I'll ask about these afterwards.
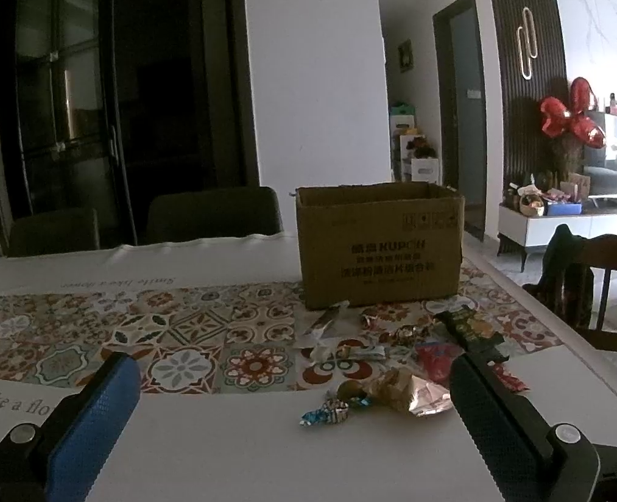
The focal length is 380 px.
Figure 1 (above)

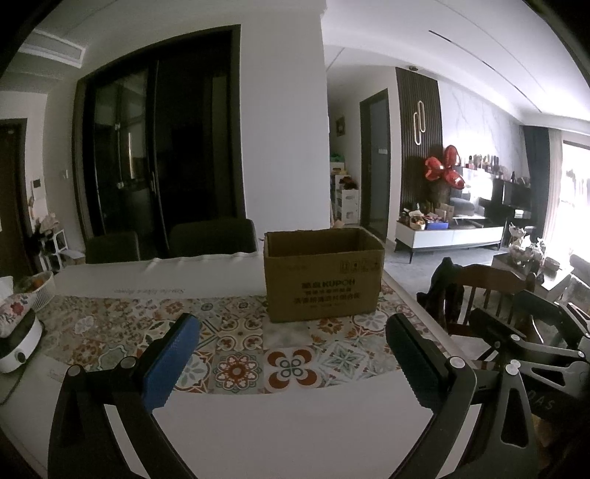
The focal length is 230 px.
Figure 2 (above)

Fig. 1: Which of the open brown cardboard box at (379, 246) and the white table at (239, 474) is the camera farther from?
Looks like the open brown cardboard box.
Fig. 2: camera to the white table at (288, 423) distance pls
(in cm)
Approximately 24.4 cm.
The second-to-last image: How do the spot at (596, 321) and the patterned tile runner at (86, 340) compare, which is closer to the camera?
The patterned tile runner at (86, 340) is closer to the camera.
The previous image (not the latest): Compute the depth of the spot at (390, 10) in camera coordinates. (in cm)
347.3 cm or so.
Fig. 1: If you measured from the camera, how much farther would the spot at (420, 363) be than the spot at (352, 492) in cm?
by 15.1 cm
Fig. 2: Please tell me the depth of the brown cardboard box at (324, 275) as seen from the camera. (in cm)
About 41.6 cm from the camera.
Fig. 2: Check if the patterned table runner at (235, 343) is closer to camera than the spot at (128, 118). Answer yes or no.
Yes.
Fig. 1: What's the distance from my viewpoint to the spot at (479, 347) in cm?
Estimated at 38.8 cm.
